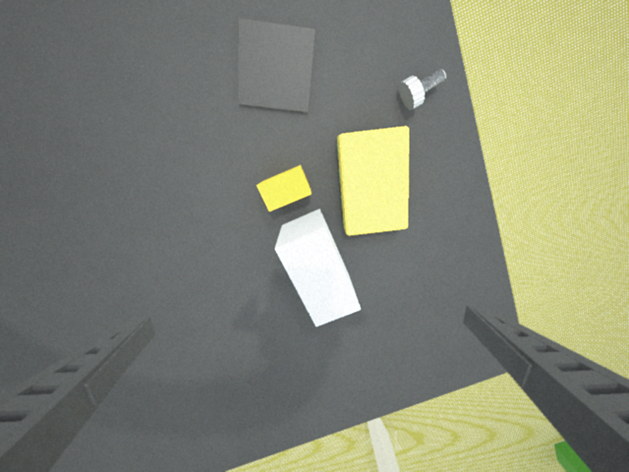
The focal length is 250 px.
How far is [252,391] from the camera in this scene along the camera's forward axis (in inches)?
15.41

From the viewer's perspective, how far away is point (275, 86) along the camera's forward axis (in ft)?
0.833

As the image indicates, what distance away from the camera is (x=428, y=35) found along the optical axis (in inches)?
9.81

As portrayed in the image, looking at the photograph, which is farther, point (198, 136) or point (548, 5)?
point (548, 5)

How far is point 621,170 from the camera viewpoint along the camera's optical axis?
121.2 centimetres

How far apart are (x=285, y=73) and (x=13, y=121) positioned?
0.290 metres

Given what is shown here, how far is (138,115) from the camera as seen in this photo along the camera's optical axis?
0.262 m

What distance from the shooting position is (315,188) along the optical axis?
294 millimetres

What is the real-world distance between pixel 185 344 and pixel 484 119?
4.559 ft

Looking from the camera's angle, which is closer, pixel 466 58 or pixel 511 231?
pixel 466 58

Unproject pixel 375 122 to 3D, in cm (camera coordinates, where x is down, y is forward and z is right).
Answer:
(-12.5, 27.3, 6.8)

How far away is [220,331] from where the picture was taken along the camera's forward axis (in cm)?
35.3

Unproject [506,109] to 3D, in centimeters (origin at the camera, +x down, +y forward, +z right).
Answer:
(-56.2, 110.5, 85.5)

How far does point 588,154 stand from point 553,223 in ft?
1.131

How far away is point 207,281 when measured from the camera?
1.074 feet

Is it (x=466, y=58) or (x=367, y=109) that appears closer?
(x=367, y=109)

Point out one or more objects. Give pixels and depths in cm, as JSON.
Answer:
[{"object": "sponge", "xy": [373, 180], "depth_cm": 26.4}, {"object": "bolt", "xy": [416, 88], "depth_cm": 23.9}, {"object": "tile", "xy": [274, 65], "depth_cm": 24.8}, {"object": "block", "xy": [284, 188], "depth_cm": 25.7}]

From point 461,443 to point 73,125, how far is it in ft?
8.588
